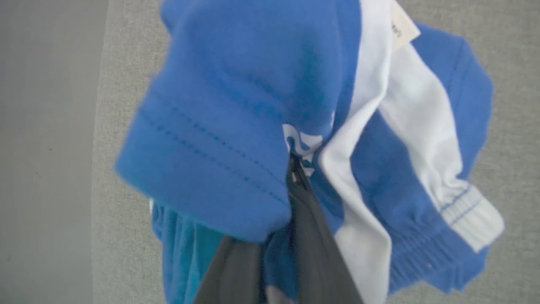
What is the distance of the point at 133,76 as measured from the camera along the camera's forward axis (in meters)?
0.151

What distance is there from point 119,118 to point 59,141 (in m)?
0.599

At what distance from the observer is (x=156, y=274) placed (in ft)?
0.486

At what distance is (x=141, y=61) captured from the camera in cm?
14.9

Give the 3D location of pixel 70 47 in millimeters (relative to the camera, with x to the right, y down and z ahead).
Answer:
(-568, -274, 558)

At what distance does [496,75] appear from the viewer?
9.8 cm

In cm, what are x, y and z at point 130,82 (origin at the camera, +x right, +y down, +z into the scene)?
(-10.4, -4.5, 15.2)

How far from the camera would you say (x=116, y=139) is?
0.157m

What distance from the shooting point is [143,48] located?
5.85 inches

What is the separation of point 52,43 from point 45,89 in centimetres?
14.2

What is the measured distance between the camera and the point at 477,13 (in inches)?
3.80

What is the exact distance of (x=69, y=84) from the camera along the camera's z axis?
564 millimetres

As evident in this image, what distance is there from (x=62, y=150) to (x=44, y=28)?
1.385ft

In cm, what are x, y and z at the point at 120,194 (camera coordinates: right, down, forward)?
(-11.6, 3.9, 15.7)

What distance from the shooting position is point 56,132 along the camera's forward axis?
0.547 metres
